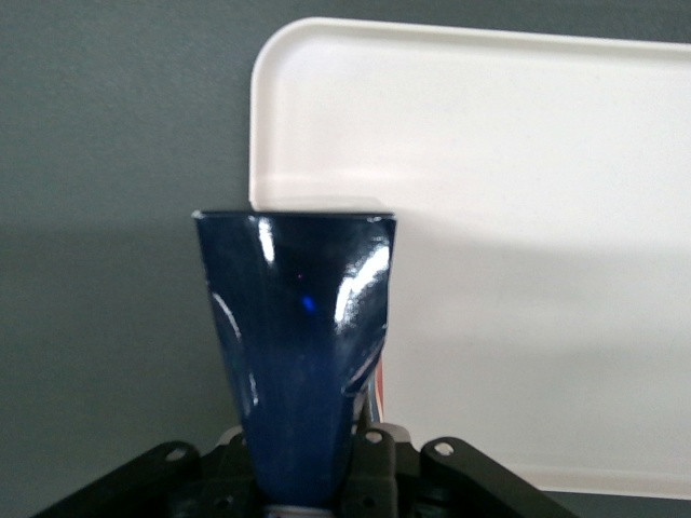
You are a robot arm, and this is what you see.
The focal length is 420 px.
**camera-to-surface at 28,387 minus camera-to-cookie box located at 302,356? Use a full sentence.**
How much farther the surface at 28,387 is than the cookie box located at 302,356 from the camera: 15.6 centimetres.

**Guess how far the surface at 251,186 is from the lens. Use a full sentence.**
In this image, the depth of the surface at 251,186 is roughly 21.8 centimetres.

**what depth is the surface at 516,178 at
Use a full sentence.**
The scene depth at the surface at 516,178 is 21.9 centimetres.

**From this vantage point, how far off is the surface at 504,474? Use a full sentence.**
The surface at 504,474 has a depth from the camera of 9.9 centimetres.

